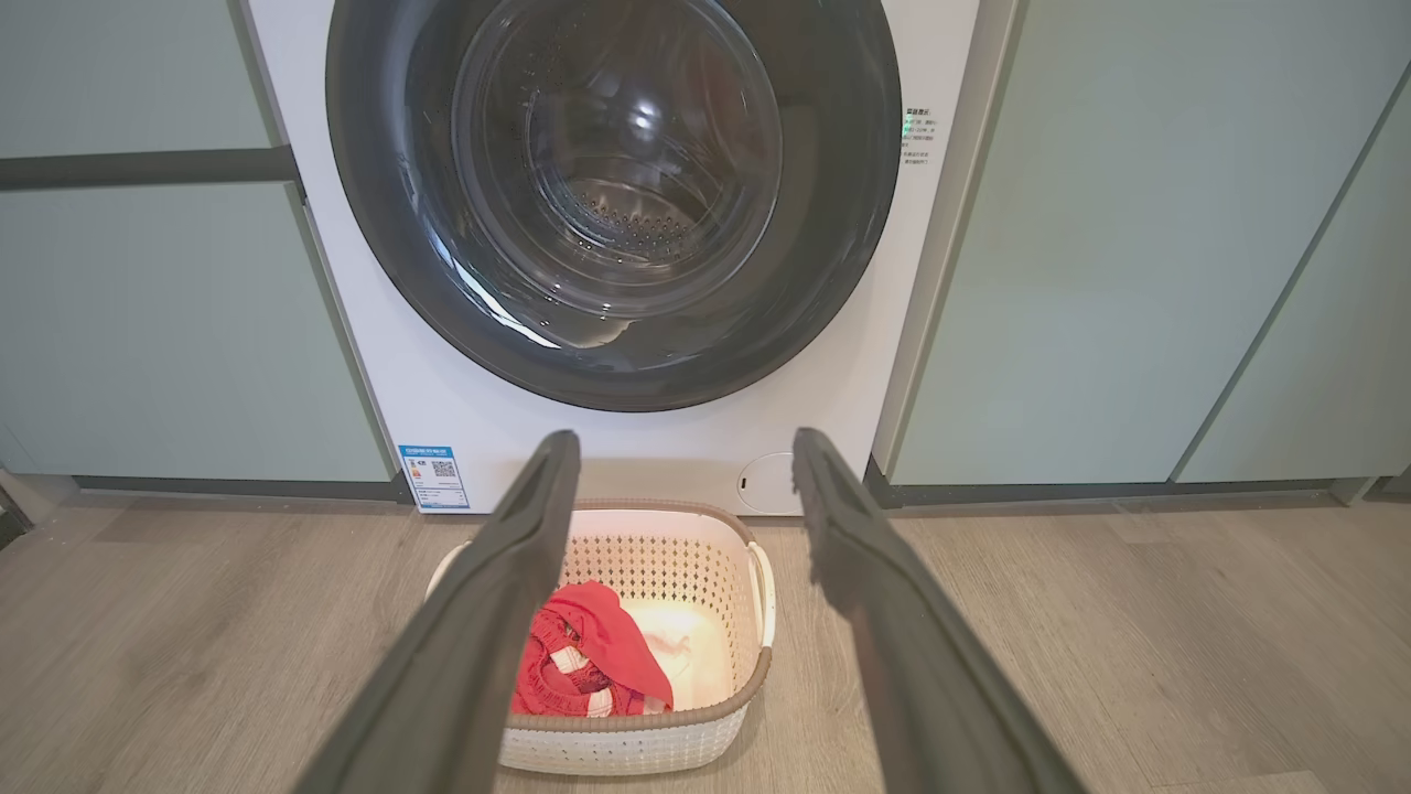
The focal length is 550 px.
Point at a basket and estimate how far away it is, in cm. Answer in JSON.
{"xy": [674, 553], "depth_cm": 60.6}
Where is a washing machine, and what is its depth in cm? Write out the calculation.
Position in the image: (620, 178)
Edge pixels: (324, 257), (917, 257)
Span in pixels = 917 - 324 = 593 px
Actual span ≈ 58.8 cm
Distance = focal length * actual span / span in pixels = 550 * 58.8 / 593 = 54.5 cm
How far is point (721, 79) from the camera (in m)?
0.46
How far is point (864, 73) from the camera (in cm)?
42.3
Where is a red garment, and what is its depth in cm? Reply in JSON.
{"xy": [590, 671], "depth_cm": 47.5}
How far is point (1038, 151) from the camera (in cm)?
48.8
